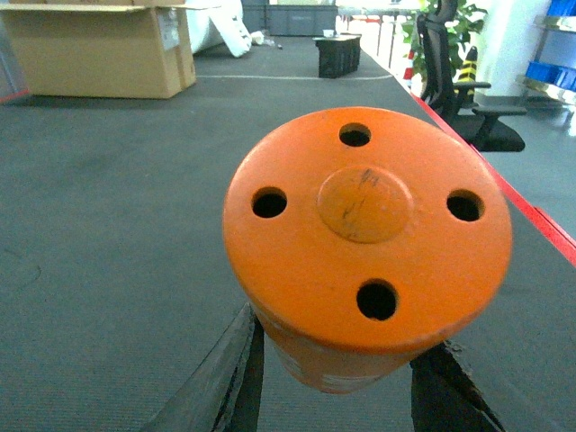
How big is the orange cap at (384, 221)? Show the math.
True span ≈ 5.0 cm
Endpoints: (249, 296), (484, 167)
Span in pixels = sqrt((484 - 249)^2 + (296 - 167)^2) = 268 px
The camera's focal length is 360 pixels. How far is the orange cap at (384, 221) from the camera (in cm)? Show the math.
Depth = focal length * true span / span in pixels = 360 * 5.0 / 268 = 6.7 cm
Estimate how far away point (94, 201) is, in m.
0.571
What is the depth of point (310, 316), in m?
0.063
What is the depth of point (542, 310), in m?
0.378
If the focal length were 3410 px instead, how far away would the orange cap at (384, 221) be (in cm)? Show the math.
Depth = focal length * true span / span in pixels = 3410 * 5.0 / 268 = 63.6 cm
